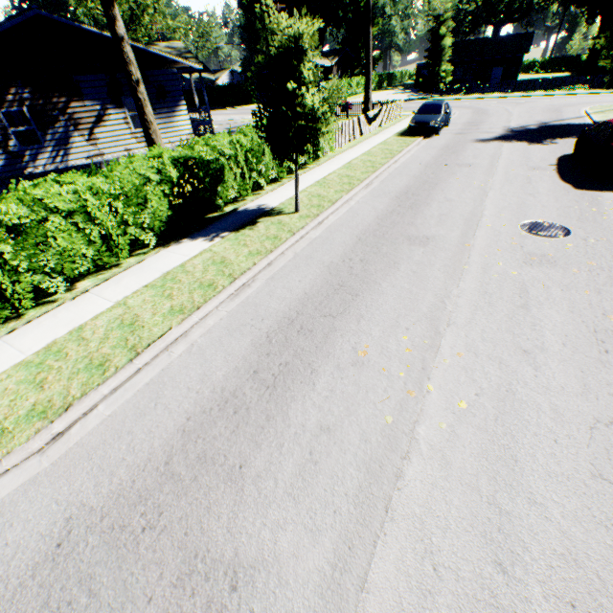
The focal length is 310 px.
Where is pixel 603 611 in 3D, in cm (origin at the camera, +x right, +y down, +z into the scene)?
(252, 259, 260)

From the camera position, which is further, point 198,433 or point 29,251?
point 29,251

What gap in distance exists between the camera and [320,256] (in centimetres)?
798

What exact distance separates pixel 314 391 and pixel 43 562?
3468mm

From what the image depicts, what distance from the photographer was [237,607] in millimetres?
2791

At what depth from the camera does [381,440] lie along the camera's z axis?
12.9 ft

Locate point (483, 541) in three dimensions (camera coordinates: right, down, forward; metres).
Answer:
(1.75, 2.33, 3.03)

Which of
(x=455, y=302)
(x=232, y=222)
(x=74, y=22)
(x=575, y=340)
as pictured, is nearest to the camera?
(x=575, y=340)

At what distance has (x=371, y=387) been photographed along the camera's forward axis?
459 centimetres

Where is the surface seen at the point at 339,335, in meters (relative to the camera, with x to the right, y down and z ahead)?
(0.60, 0.53, 5.53)

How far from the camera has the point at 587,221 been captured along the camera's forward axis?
27.4ft

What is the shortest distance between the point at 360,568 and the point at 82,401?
4.42 meters

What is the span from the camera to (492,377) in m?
4.55

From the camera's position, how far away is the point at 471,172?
12.6 meters

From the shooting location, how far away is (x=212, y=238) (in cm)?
918

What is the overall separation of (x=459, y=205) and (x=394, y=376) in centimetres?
770

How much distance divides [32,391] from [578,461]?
7681mm

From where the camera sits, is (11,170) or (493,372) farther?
(11,170)

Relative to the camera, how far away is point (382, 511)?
330 centimetres

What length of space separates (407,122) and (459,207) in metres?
18.3

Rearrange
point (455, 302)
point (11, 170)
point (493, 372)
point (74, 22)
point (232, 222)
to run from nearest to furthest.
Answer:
point (493, 372) < point (455, 302) < point (232, 222) < point (74, 22) < point (11, 170)

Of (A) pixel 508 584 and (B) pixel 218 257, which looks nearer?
(A) pixel 508 584

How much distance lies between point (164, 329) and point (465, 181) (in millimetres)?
11867
